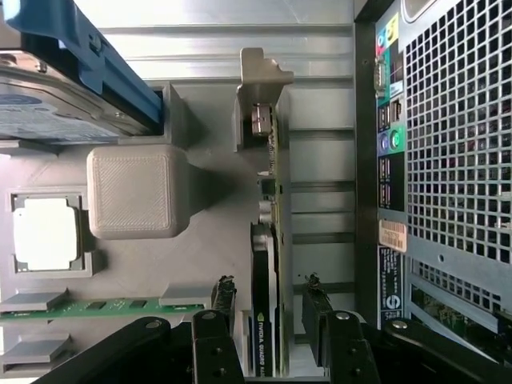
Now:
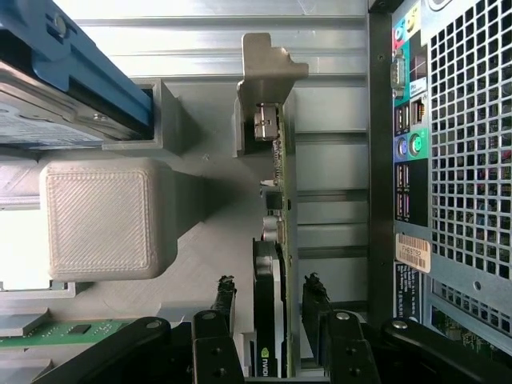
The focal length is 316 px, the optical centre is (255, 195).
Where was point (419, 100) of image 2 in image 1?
[397, 100]
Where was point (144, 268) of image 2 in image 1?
[166, 228]
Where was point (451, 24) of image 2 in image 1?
[421, 35]
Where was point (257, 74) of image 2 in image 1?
[252, 80]
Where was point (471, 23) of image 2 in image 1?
[436, 35]
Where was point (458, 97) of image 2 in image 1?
[427, 97]
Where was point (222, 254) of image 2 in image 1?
[224, 239]
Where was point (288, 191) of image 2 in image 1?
[280, 178]
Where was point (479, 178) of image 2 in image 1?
[442, 166]
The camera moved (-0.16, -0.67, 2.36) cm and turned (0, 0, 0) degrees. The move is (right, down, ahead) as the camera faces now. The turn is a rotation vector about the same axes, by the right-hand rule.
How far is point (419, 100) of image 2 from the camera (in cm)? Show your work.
Same point in image 1: (397, 100)
Lens distortion: small
Without the rotation = (397, 100) rotated by (0, 0, 0) degrees = (397, 100)
Parallax in x = 397 - 419 = -22 px
Pixels from centre = 397 - 255 = 142 px
Depth = (focal length * move right - pixels from centre * move ahead) / parallax = (316 * (-0.16) - 142 * 2.36) / (-22) = (-50.56 - 335.12) / (-22) = -385.68 / (-22) = 17.5 cm
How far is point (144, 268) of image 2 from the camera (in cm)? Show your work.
Same point in image 1: (166, 228)
Lens distortion: small
Without the rotation = (166, 228) rotated by (0, 0, 0) degrees = (166, 228)
Parallax in y = 228 - 268 = -40 px
Pixels from centre = 228 - 195 = 33 px
Depth = (focal length * move down - pixels from centre * move ahead) / parallax = (316 * (-0.67) - 33 * 2.36) / (-40) = (-211.72 - 77.88) / (-40) = -289.6 / (-40) = 7.2 cm
